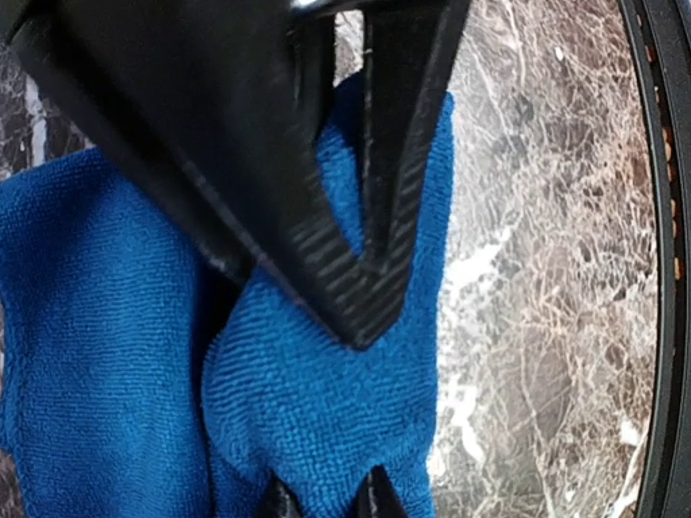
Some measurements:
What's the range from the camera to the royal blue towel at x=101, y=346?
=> I'd say 10.0 centimeters.
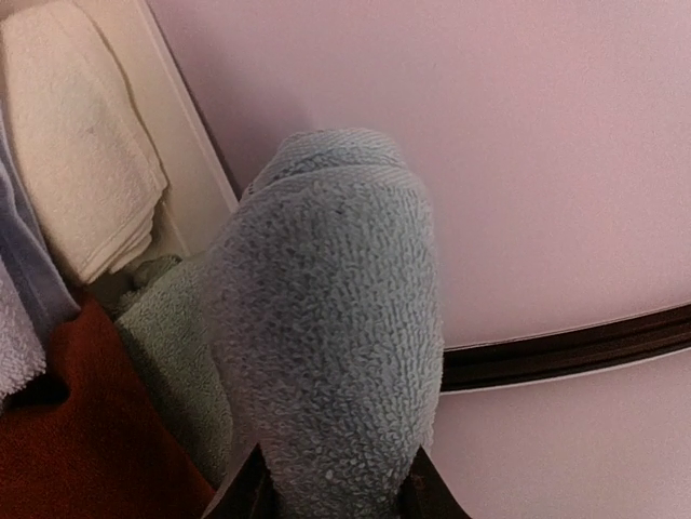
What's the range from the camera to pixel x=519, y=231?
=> I'd say 23.0 centimeters.
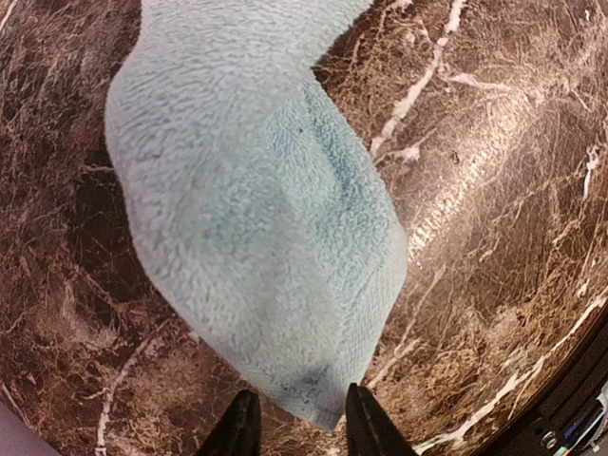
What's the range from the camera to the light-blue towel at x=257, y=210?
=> I'd say 9.1 centimeters.
